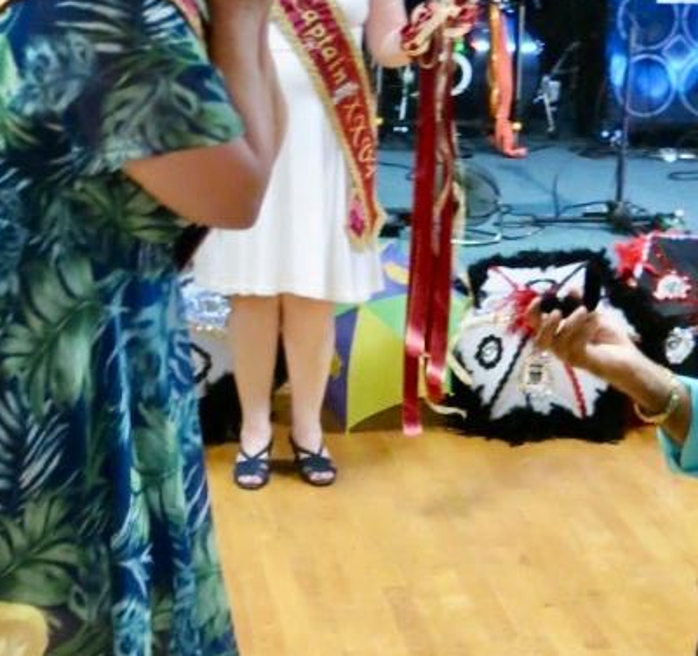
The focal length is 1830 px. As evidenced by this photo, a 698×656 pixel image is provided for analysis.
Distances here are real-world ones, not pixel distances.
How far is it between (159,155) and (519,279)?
2457 mm

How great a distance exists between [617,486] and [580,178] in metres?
2.41

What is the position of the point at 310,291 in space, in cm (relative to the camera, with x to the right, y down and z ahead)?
(-8, -7, 371)

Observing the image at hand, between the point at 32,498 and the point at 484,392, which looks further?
the point at 484,392

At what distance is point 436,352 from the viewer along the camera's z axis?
3840 millimetres

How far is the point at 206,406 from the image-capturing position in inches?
161

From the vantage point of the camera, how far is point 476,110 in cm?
662

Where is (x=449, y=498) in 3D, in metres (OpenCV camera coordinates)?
(0.21, 0.35, 3.77)

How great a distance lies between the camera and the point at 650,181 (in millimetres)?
6056

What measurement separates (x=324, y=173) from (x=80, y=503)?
1825mm

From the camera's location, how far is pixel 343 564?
342 cm

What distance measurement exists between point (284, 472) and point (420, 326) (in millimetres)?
440

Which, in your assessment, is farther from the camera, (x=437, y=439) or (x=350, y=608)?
(x=437, y=439)

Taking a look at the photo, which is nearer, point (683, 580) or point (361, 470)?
point (683, 580)

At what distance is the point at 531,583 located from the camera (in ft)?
10.9

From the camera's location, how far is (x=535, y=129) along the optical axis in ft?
22.7

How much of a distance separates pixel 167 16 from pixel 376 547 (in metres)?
1.89

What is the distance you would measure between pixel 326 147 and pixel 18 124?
192 centimetres

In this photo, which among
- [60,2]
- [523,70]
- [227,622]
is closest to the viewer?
[60,2]

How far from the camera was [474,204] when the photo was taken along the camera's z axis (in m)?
5.55

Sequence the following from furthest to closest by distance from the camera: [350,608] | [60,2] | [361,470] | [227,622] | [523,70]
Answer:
[523,70] → [361,470] → [350,608] → [227,622] → [60,2]

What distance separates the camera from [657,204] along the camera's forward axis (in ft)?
18.5

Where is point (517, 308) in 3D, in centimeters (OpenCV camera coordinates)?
(38, -4, 404)
